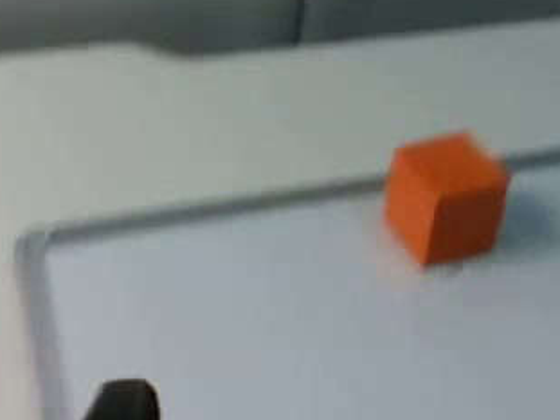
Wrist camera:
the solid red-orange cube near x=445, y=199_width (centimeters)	7
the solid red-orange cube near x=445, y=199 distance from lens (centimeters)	60
